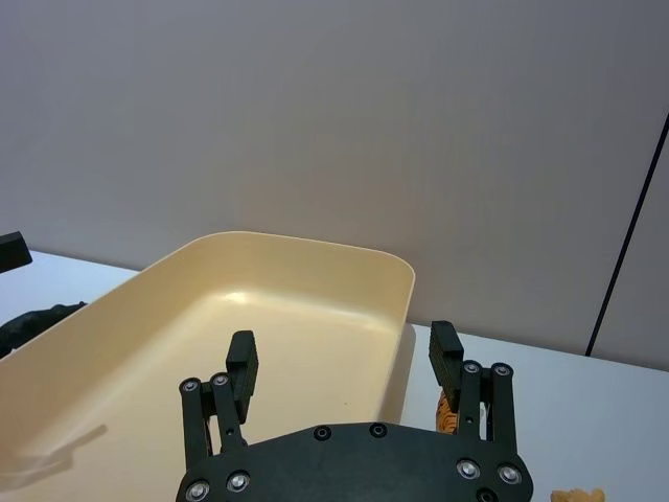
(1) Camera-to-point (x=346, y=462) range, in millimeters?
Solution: 105 mm
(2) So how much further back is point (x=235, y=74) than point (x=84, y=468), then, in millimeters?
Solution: 104 mm
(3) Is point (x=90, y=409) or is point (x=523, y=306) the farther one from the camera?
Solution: point (x=523, y=306)
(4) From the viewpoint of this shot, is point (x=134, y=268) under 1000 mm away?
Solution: yes
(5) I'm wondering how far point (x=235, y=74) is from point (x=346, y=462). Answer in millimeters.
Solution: 375 mm
